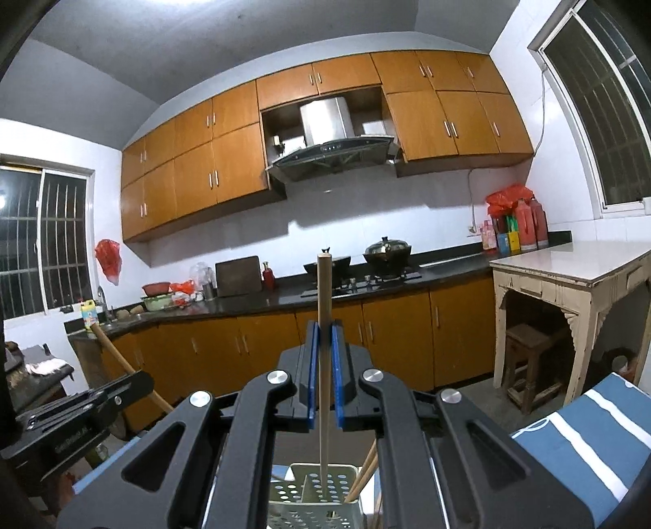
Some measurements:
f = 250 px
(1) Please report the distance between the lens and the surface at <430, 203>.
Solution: 1.79 m.
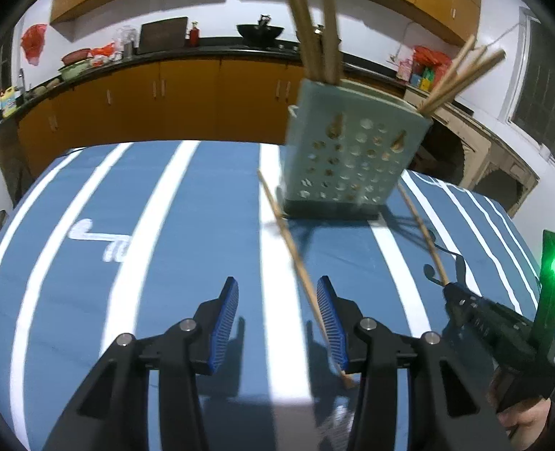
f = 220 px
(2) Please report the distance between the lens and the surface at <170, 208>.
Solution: 0.22 m.
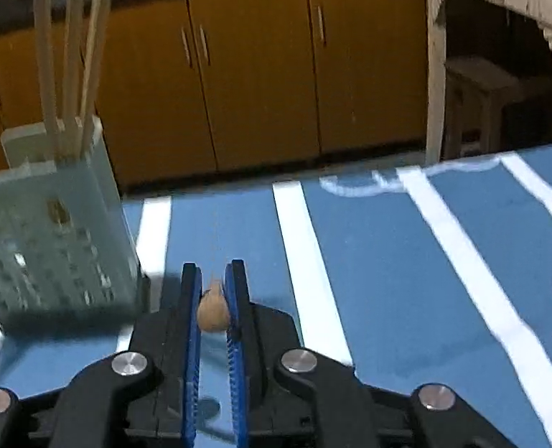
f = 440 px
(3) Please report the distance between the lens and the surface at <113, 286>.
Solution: 0.30 m.
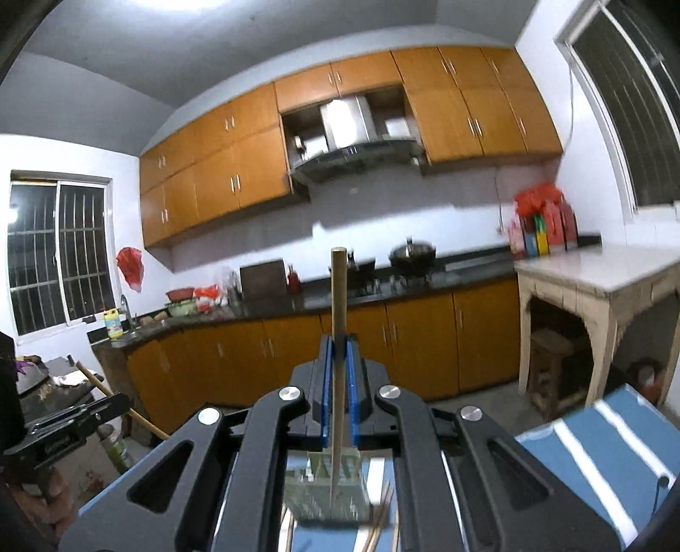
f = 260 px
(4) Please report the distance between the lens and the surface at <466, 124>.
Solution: 1.36 m.
